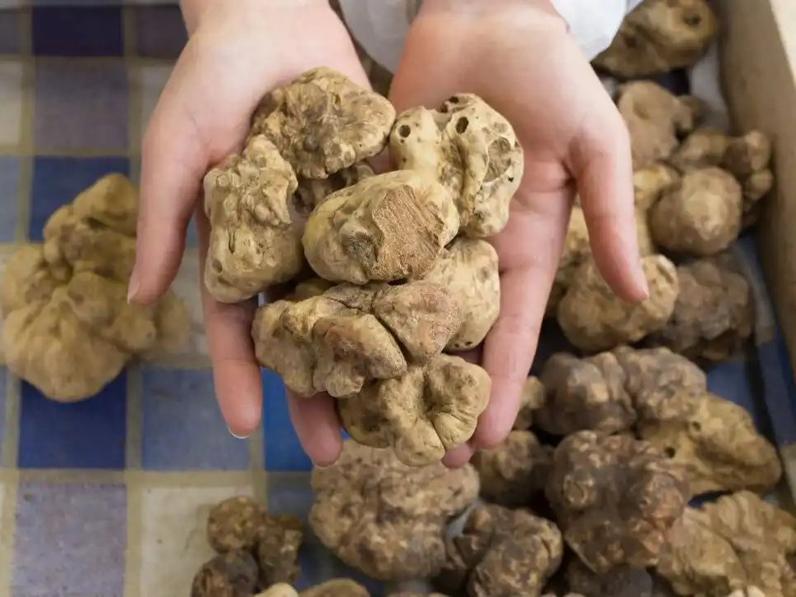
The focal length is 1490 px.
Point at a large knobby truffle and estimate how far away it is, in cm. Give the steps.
Pixel: (83, 299)
Edges: (62, 401), (109, 174)
Span in pixels = √((109 - 62)² + (401 - 174)²) = 232 px
Real span ≈ 9.8 cm
Distance = focal length · real span / span in pixels = 1490 · 9.8 / 232 = 62.9 cm
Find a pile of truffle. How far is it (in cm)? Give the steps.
Pixel: (369, 254)
Edges: (322, 68), (420, 464)
Span in pixels = √((420 - 322)² + (464 - 68)²) = 408 px
Real span ≈ 13.7 cm
Distance = focal length · real span / span in pixels = 1490 · 13.7 / 408 = 50.0 cm
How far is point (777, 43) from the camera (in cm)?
64.3
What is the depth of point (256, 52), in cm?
55.4
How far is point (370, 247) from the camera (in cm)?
47.3
